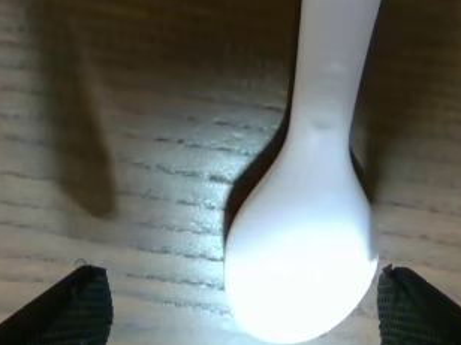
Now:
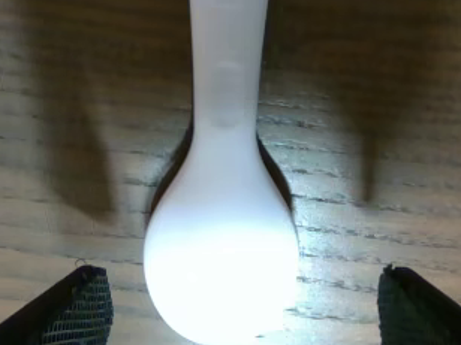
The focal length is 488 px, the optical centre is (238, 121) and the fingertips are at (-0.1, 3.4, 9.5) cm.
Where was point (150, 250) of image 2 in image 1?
[232, 248]
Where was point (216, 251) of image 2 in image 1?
[303, 252]
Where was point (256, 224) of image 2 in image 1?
[340, 227]
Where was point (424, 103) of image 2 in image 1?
out of view
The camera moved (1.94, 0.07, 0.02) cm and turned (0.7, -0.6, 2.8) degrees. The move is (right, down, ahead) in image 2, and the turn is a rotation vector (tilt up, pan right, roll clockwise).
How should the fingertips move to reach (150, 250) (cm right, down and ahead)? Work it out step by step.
In image 1: (232, 248)
Lens distortion: small
Corrected for the turn = (232, 248) rotated by (-0.7, 0.6, -2.8) degrees = (243, 254)
Parallax in x = 243 - 150 = 93 px
Pixels from centre = 243 - 238 = 5 px
Depth = (focal length * move right - pixels from centre * move ahead) / parallax = (488 * 1.94 - 5 * 0.02) / 93 = (946.72 - 0.1) / 93 = 946.62 / 93 = 10.2 cm
Right of the camera = (x - centre x) * depth / focal length = (150 - 238) * 10.2 / 488 = -1.8 cm
Down from the camera = (y - centre y) * depth / focal length = (250 - 121) * 10.2 / 488 = 2.7 cm
From the fingertips = (right, down, depth) - fingertips = (-1.8, 2.7, 10.2) - (-0.1, 3.4, 9.5) = (-1.7, -0.7, 0.7) cm
Between the fingers? maybe
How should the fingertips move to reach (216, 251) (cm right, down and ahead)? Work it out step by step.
In image 1: (303, 252)
Lens distortion: small
Corrected for the turn = (303, 252) rotated by (-0.7, 0.6, -2.8) degrees = (315, 255)
Parallax in x = 315 - 216 = 99 px
Pixels from centre = 315 - 238 = 77 px
Depth = (focal length * move right - pixels from centre * move ahead) / parallax = (488 * 1.94 - 77 * 0.02) / 99 = (946.72 - 1.54) / 99 = 945.18 / 99 = 9.5 cm
Right of the camera = (x - centre x) * depth / focal length = (216 - 238) * 9.5 / 488 = -0.4 cm
Down from the camera = (y - centre y) * depth / focal length = (251 - 121) * 9.5 / 488 = 2.5 cm
From the fingertips = (right, down, depth) - fingertips = (-0.4, 2.5, 9.5) - (-0.1, 3.4, 9.5) = (-0.3, -0.9, 0.0) cm
Between the fingers? yes
